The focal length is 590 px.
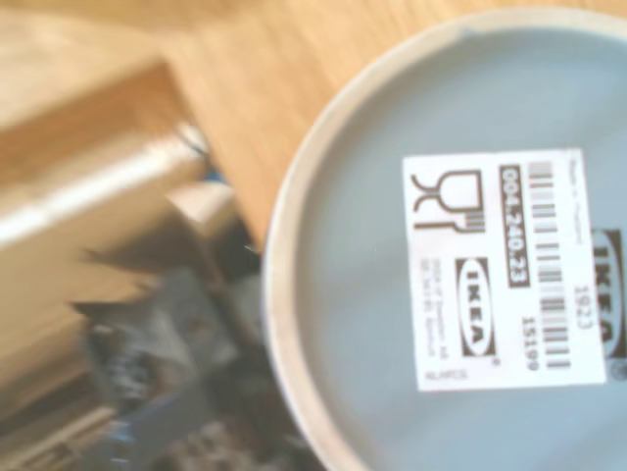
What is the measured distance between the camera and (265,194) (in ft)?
0.689

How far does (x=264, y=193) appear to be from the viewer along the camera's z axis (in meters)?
0.210

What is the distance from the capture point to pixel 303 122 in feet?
0.708

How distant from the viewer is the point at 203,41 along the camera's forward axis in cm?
21.9

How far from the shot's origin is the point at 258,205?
209 mm

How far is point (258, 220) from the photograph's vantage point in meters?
0.208

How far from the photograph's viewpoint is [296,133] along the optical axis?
0.704ft

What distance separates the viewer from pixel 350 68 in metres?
0.221
